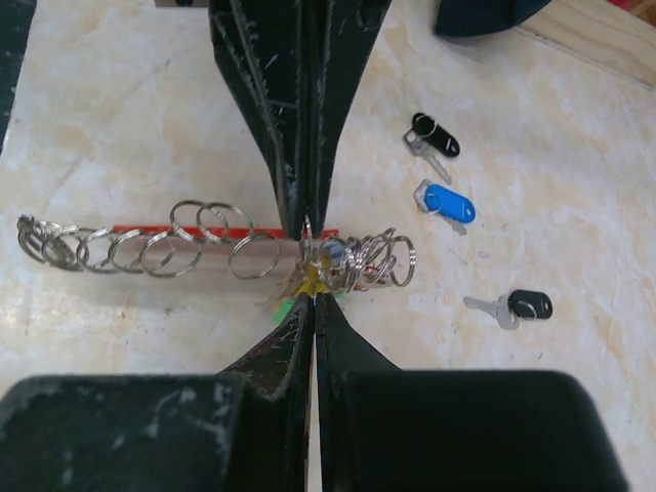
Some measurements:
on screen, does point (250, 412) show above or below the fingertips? below
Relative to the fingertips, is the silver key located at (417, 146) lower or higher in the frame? higher
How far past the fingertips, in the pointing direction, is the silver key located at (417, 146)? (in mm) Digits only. 180
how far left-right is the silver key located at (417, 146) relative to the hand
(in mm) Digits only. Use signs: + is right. 74
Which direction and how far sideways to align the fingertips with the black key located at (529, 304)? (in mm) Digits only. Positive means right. 157
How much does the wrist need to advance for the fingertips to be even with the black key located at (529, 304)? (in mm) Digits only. 81
